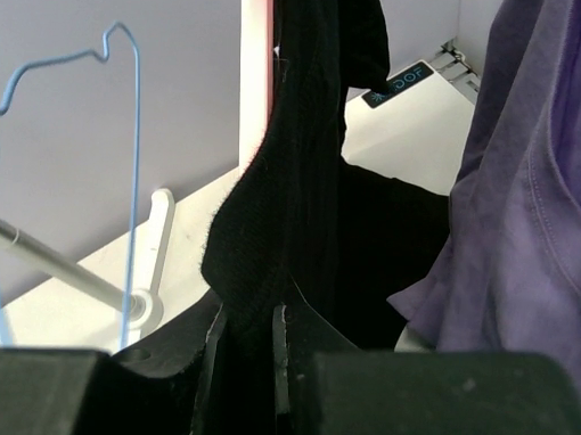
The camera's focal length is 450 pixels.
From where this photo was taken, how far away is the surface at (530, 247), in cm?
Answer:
About 23.8 cm from the camera.
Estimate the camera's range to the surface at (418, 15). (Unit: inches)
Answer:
Maybe 25.6 in.
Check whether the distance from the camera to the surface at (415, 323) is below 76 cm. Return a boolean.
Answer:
True
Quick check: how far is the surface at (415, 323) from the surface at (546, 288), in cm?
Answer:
I'd say 27.1 cm.
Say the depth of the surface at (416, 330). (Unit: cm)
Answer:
About 48.0 cm.
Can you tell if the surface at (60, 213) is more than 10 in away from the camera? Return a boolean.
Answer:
True
